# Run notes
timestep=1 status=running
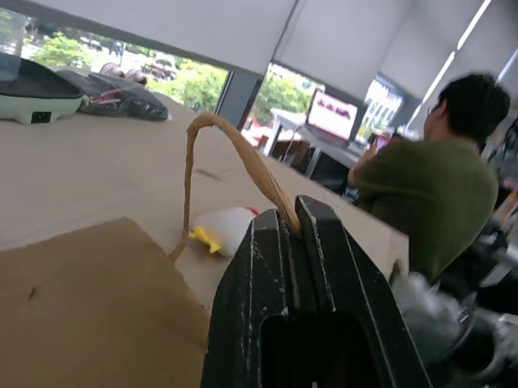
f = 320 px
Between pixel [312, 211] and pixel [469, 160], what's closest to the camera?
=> Pixel [312, 211] and pixel [469, 160] differ in depth, and the closer of them is pixel [312, 211].
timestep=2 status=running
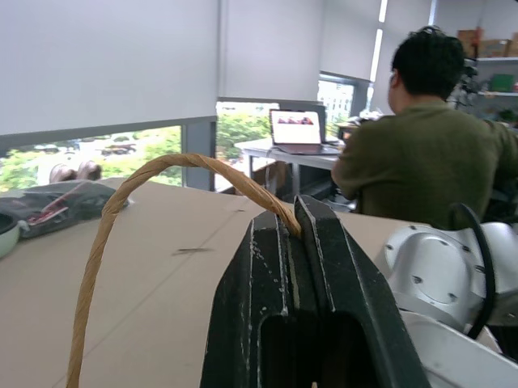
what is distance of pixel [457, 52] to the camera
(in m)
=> Pixel [457, 52] has a depth from the camera of 0.852 meters.
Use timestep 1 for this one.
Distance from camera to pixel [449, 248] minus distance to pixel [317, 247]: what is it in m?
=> The extra depth of pixel [449, 248] over pixel [317, 247] is 0.858 meters.
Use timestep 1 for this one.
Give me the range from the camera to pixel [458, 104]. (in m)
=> The z-distance from the camera to pixel [458, 104] is 0.922 meters.
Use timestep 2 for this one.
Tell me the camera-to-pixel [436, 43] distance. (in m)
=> Seen from the camera, pixel [436, 43] lies at a depth of 0.845 meters.
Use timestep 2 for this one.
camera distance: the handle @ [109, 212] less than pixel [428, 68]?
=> Yep
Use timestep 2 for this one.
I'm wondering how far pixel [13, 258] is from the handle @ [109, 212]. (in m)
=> From the handle @ [109, 212] to pixel [13, 258] it is 0.470 meters.
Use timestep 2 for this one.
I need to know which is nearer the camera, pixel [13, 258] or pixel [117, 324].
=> Of pixel [13, 258] and pixel [117, 324], the one in front from the camera's view is pixel [117, 324].
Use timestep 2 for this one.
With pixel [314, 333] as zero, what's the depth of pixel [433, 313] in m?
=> The additional distance from the camera to pixel [433, 313], beyond pixel [314, 333], is 0.125 meters.
